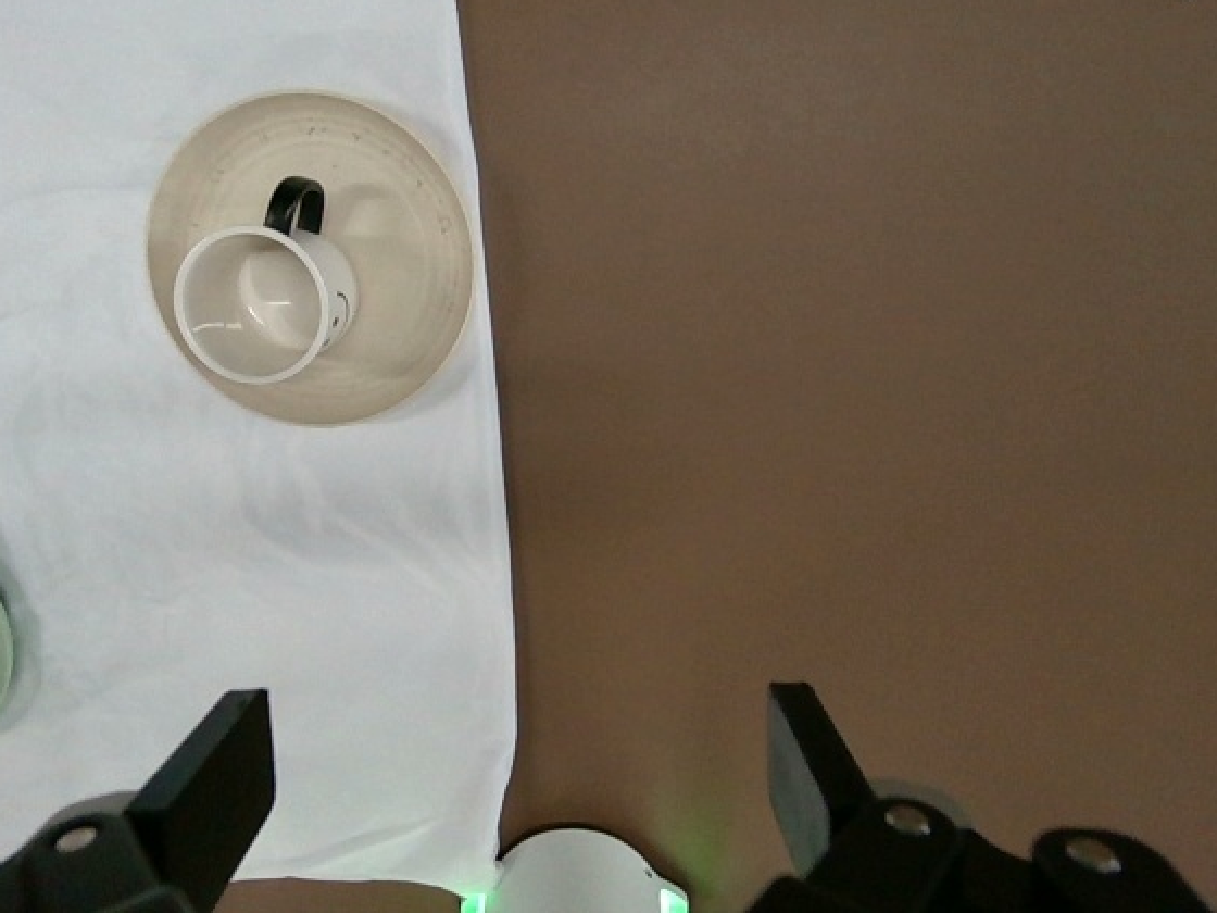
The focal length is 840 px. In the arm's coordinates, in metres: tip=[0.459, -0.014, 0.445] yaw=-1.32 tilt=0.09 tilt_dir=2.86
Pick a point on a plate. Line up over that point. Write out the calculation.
Plate: pixel (394, 216)
Where the gripper would land: (584, 360)
Gap right in the picture ≈ -0.124 m
Gap up in the picture ≈ 0.099 m
Picture right, in the arm's axes = (cos(yaw), sin(yaw)) = (cos(-1.32), sin(-1.32)) = (0.248, -0.969)
Picture up, in the arm's axes = (-sin(yaw), cos(yaw)) = (0.969, 0.248)
Move = gap right × picture right + gap up × picture up = -0.124 × (0.248, -0.969) + 0.099 × (0.969, 0.248) = (0.065, 0.145) m
Target = tip + move = (0.459, -0.014) + (0.065, 0.145) = (0.524, 0.131) m
Length of the move = √(0.065² + 0.145²) = 0.159 m
Already lined up (within 0.02 m)? 0.159 ≥ 0.02, so no
